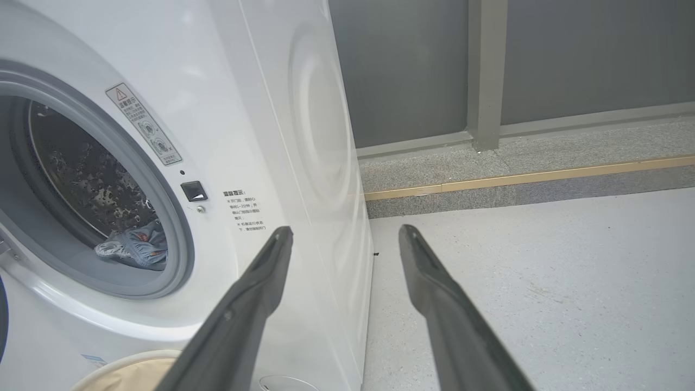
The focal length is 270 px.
the point at (490, 108) depth (m)	0.981
farther one between the point at (573, 161) and the point at (249, 165)	point at (573, 161)
the point at (369, 209) depth (m)	0.981
the point at (51, 198) distance to camera (m)	0.405
